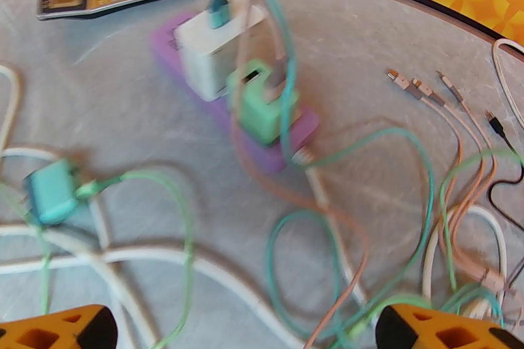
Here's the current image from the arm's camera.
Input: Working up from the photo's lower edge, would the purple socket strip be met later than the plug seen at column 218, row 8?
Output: No
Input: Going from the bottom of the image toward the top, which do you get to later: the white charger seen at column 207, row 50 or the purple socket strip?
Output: The white charger
